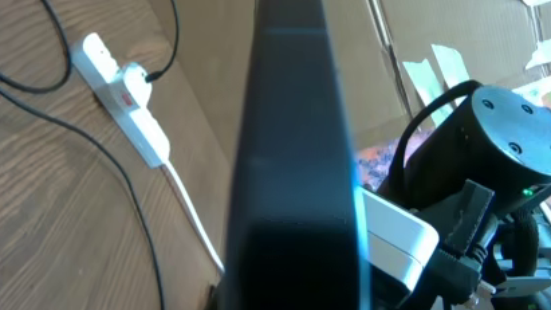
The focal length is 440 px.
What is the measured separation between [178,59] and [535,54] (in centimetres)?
77.5

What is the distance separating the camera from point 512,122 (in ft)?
0.706

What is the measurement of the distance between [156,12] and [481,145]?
0.837 metres

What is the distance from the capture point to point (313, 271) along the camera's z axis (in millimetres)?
46

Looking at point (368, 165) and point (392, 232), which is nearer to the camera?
point (392, 232)

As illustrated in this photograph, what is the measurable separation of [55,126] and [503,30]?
0.887 metres

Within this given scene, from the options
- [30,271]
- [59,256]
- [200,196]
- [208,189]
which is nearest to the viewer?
[30,271]

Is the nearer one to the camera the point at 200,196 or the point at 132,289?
the point at 132,289

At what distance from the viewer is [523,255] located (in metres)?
0.258

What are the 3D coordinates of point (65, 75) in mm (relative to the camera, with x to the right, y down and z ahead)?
(-249, -93, 501)

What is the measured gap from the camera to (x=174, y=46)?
892 millimetres

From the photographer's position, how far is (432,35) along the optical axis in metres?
0.927

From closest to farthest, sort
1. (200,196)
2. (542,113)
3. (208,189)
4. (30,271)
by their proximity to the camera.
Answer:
(542,113) < (30,271) < (200,196) < (208,189)

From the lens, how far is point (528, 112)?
22.7 centimetres

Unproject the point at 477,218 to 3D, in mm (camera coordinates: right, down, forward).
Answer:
(72, 22, 159)

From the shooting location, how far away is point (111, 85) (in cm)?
54.0

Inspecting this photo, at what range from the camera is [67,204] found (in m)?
0.431

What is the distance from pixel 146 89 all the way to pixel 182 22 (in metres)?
0.390

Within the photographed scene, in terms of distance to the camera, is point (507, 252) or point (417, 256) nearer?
point (417, 256)

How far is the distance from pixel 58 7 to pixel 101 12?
0.395 feet

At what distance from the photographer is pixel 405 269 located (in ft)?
0.481

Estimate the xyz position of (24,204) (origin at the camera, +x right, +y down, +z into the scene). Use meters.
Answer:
(-0.219, 0.043, 0.374)

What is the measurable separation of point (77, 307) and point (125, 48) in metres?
0.434
